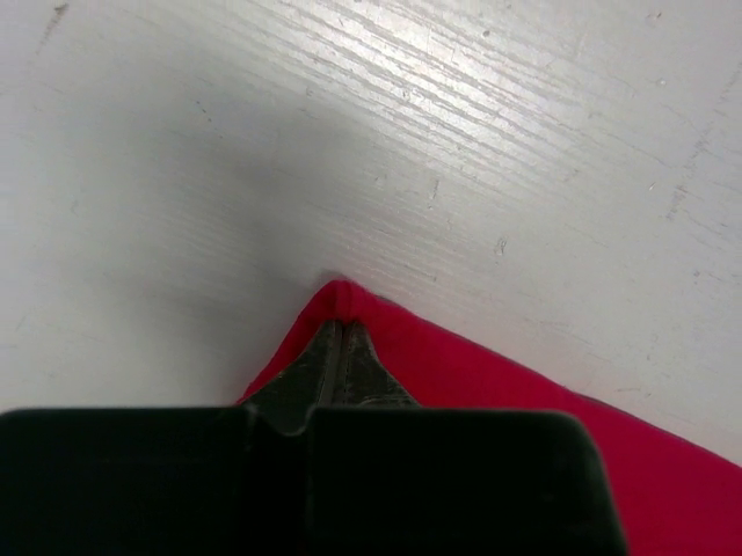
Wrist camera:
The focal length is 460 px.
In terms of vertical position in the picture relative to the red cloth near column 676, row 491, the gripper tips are further up.
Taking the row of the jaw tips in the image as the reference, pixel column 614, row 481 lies below it.
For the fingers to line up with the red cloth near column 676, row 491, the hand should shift 5.9 in to the right.
